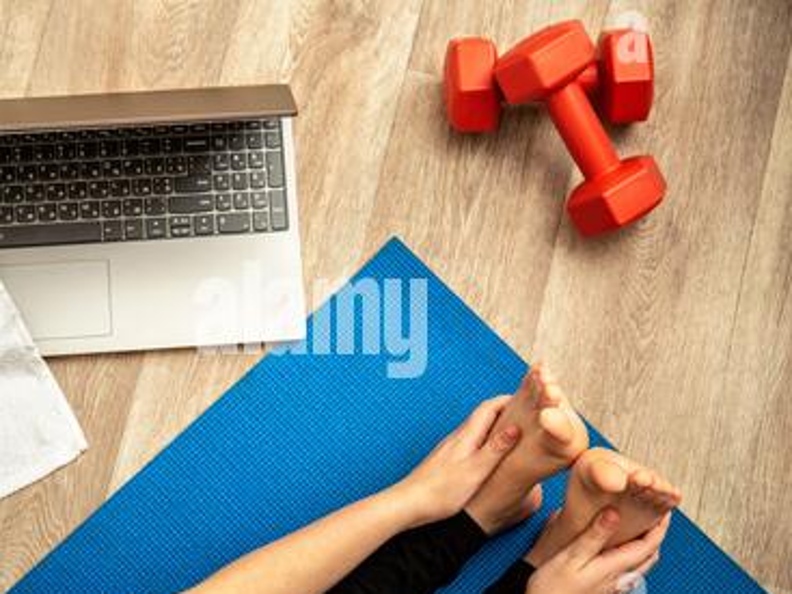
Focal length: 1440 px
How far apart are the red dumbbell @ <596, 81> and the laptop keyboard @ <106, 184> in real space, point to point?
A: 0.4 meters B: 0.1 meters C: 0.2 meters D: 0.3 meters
A

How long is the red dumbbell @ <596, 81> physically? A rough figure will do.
0.2 meters

